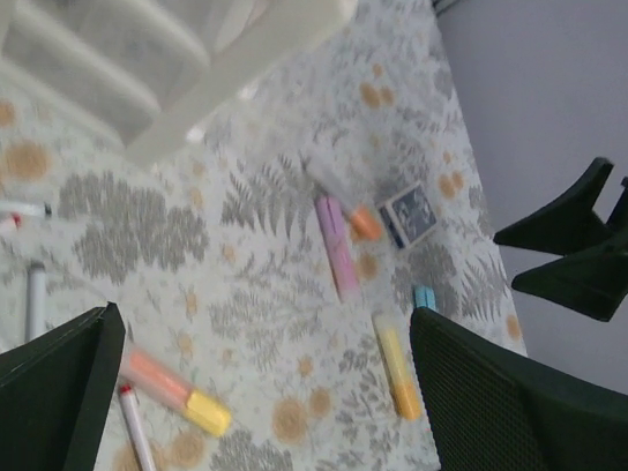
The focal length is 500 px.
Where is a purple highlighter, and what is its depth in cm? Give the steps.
Location: (327, 206)
Edge pixels: (325, 197), (351, 297)
Span in pixels = sqrt((351 - 325)**2 + (297 - 197)**2) = 103 px
True span ~ 11.2 cm
Depth = focal length * true span / span in pixels = 500 * 11.2 / 103 = 54.4 cm
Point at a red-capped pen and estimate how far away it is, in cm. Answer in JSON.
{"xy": [133, 421], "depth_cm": 35.8}
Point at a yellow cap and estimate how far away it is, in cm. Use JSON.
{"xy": [208, 413], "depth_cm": 38.5}
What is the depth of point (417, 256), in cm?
64.1
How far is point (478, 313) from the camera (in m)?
0.701
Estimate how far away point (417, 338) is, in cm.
14.0
